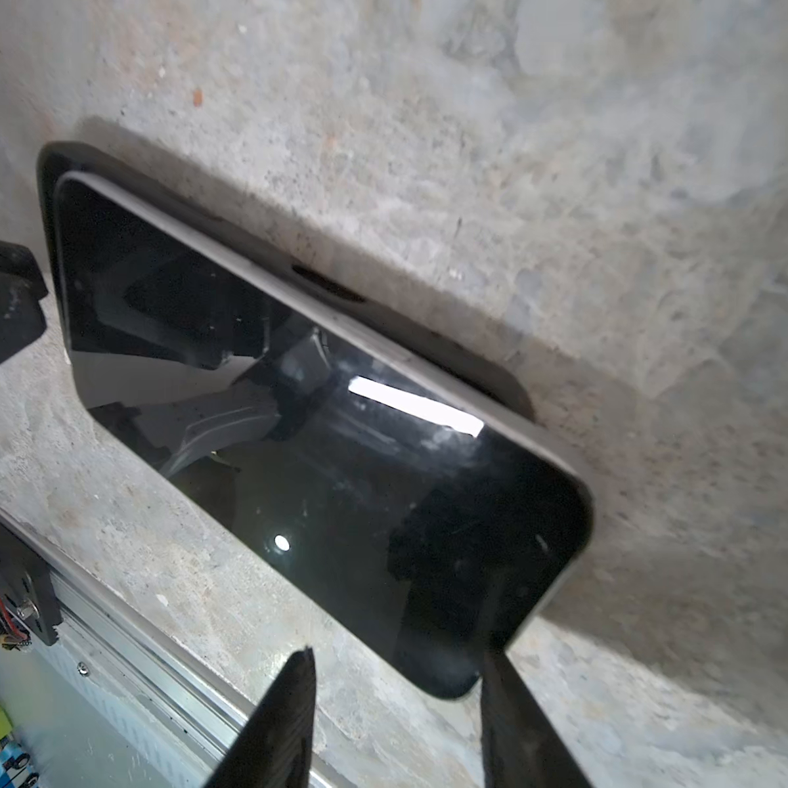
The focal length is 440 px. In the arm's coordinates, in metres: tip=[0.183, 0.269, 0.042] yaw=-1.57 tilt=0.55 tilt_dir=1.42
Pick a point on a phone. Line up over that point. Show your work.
Phone: pixel (404, 496)
Where the gripper would land: (412, 630)
Gap right in the image: about -0.003 m
Gap up in the image: about 0.033 m
Image right, in the arm's axes = (cos(yaw), sin(yaw)) = (cos(-1.57), sin(-1.57)) = (0.001, -1.000)
Image up, in the arm's axes = (-sin(yaw), cos(yaw)) = (1.000, 0.001)
Move = gap right * image right + gap up * image up = -0.003 * (0.001, -1.000) + 0.033 * (1.000, 0.001) = (0.033, 0.003) m
Target = tip + move = (0.183, 0.269) + (0.033, 0.003) = (0.216, 0.272) m
Length of the move = sqrt(0.033^2 + 0.003^2) = 0.033 m
Lined up to begin with (within 0.02 m)? 0.033 >= 0.02, so no
